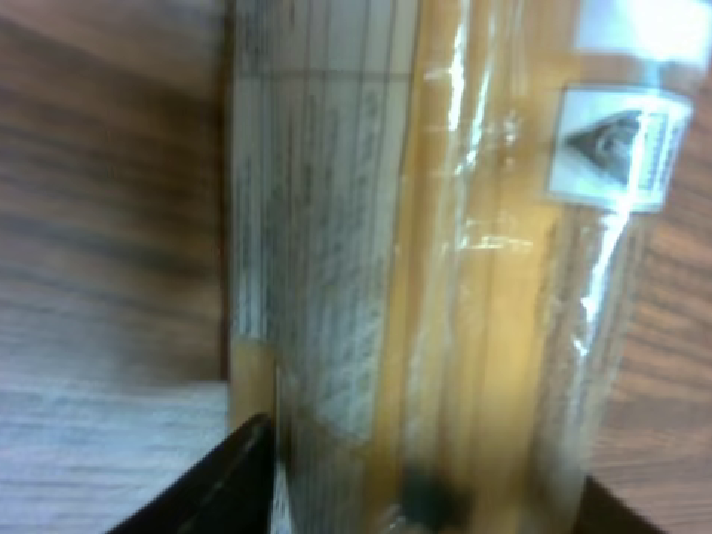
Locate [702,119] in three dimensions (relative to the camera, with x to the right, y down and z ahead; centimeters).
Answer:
(9.9, -4.2, 13.1)

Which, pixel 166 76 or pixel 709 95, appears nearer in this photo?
pixel 166 76

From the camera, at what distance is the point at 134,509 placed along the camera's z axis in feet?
0.36

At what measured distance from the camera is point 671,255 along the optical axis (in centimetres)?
14.1

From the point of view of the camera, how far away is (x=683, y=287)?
147 mm

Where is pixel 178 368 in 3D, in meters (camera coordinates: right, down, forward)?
(-0.038, 0.022, 0.105)

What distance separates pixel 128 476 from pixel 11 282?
4.9 cm

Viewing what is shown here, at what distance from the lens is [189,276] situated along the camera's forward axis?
0.10 m

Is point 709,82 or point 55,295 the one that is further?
point 709,82

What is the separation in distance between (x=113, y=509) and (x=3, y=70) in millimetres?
91

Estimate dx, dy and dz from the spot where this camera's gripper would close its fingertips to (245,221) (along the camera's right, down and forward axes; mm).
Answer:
(-28, -43, 2)

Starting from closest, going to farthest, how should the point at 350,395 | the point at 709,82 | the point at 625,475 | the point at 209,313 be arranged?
1. the point at 350,395
2. the point at 209,313
3. the point at 709,82
4. the point at 625,475

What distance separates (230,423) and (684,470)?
0.564ft

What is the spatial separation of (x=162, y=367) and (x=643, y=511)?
178mm

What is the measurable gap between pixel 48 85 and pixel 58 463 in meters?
0.07

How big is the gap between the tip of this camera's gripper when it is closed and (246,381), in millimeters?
32

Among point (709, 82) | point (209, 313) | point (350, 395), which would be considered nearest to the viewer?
point (350, 395)

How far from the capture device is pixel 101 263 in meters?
0.10

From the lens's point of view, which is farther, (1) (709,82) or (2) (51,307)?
(1) (709,82)

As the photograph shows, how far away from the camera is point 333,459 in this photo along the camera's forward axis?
8.4 centimetres

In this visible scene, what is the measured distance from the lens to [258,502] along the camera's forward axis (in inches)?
3.29

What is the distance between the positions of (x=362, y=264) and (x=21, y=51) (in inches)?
2.62

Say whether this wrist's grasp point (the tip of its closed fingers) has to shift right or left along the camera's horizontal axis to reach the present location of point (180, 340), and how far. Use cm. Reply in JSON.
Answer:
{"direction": "left", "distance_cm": 4.3}

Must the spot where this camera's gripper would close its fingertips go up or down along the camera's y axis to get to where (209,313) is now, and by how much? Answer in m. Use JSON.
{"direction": "up", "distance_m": 0.025}

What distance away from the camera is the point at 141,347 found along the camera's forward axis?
0.10 m

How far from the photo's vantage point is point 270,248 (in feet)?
0.30

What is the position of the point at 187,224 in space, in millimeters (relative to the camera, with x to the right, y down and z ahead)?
(-33, -8, 98)
